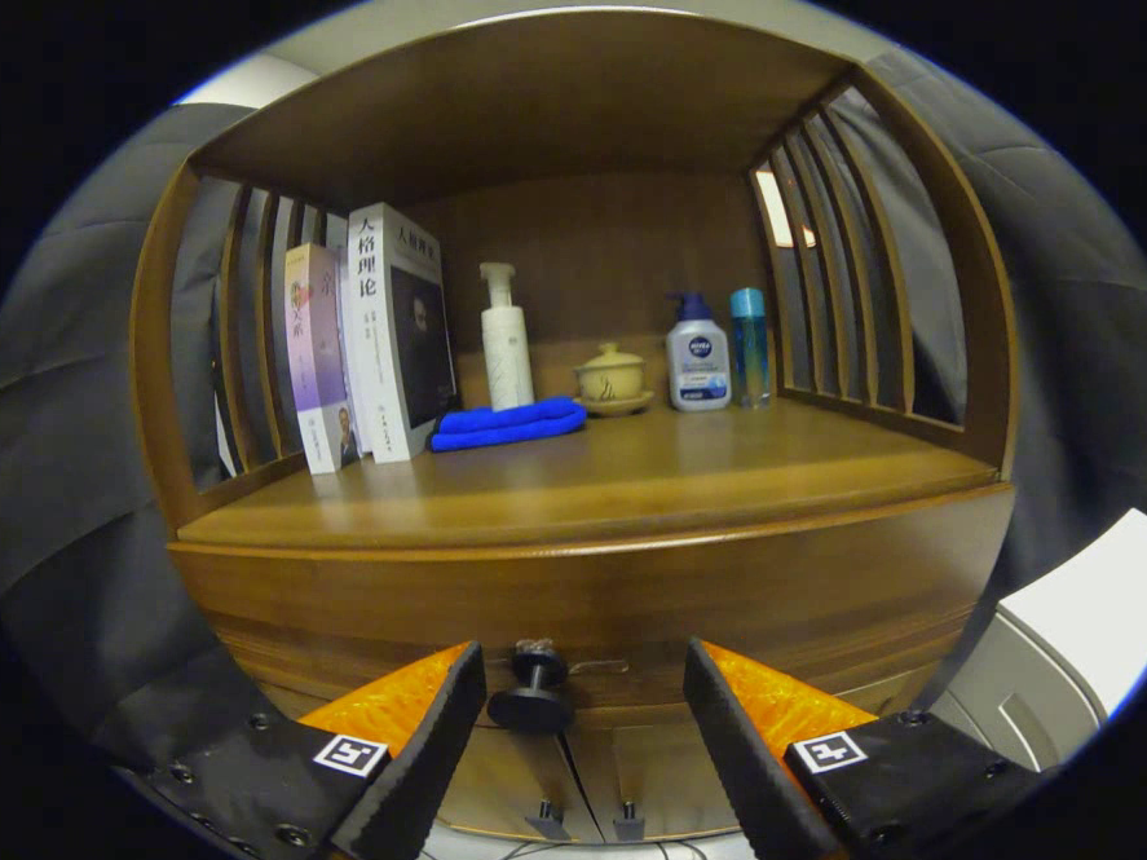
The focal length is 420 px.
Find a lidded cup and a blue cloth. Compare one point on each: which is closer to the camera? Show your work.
Lidded cup: pixel (611, 375), depth ≈ 39.0 cm
Blue cloth: pixel (504, 419), depth ≈ 33.8 cm
Comparison: 33.8 < 39.0
Closer to the camera: blue cloth
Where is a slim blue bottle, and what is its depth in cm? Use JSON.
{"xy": [750, 347], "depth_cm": 38.7}
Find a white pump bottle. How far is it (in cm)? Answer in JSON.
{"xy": [503, 339], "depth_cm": 37.3}
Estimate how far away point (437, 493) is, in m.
0.23
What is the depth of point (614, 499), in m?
0.20
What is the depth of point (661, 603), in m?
0.17
